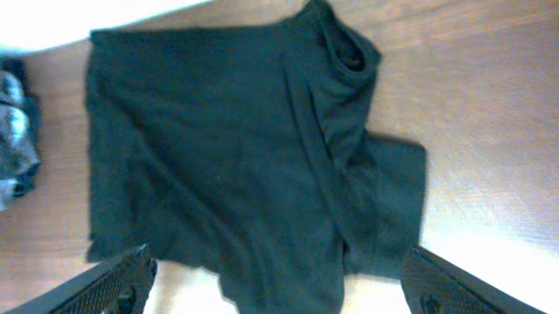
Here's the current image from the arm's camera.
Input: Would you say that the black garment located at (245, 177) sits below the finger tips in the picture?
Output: No.
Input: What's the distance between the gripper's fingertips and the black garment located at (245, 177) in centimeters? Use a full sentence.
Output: From the end effector fingertips to the black garment located at (245, 177) it is 35 centimetres.
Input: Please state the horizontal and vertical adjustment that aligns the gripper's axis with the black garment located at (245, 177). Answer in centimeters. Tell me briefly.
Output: It's 5 centimetres to the left and 14 centimetres down.
